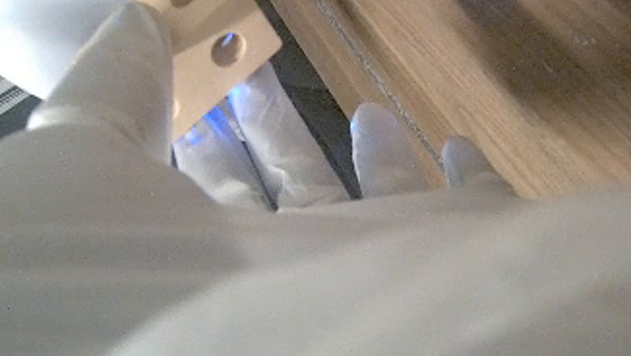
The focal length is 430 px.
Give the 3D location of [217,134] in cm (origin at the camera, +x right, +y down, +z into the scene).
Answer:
(-3.4, -1.4, 15.1)

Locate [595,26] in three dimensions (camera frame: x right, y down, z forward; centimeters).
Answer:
(9.2, -4.6, 14.2)

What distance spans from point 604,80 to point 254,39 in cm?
12.1

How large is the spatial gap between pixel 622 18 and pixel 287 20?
0.667m

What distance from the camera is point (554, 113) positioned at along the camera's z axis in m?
0.186

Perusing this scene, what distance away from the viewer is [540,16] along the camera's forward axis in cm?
16.3

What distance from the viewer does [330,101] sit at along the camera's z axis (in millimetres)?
731

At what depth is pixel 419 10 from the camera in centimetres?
25.6

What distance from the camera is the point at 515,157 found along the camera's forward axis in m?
0.238

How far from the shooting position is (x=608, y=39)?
0.140 metres

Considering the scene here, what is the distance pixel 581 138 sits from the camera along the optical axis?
0.178 metres

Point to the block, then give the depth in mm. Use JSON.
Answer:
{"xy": [200, 10], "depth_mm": 132}

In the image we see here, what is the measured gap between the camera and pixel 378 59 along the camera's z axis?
1.247ft

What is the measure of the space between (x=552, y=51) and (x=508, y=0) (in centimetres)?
2.7
